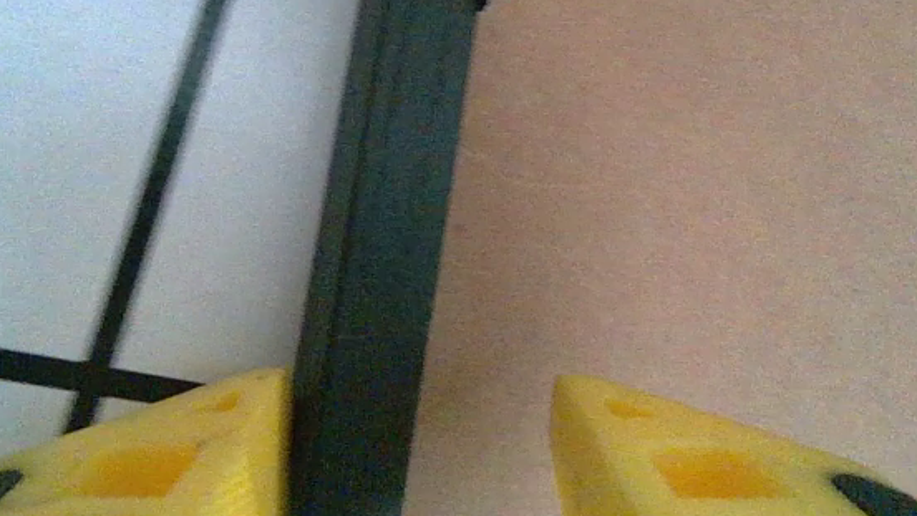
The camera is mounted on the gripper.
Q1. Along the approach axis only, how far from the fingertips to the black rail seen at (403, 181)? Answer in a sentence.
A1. Counting only the direction the gripper points, the black rail seen at (403, 181) is ahead of the jaw tips by 1.3 cm.

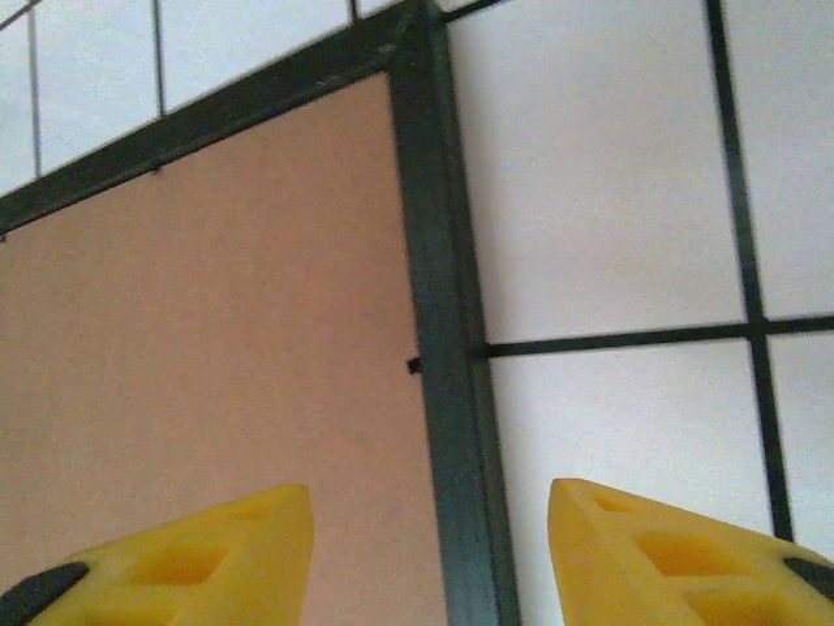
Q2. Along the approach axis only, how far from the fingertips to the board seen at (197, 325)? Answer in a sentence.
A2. Counting only the direction the gripper points, the board seen at (197, 325) is ahead of the jaw tips by 11.1 cm.

